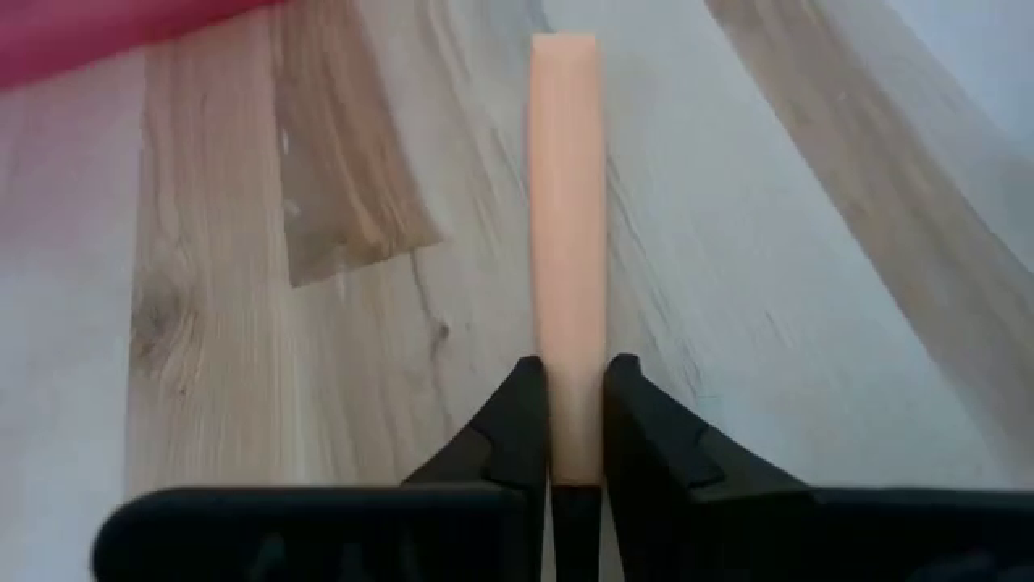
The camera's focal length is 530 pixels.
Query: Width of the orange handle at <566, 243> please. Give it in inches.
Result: 0.6 inches
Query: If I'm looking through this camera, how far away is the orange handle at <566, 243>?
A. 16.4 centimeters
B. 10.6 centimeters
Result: B
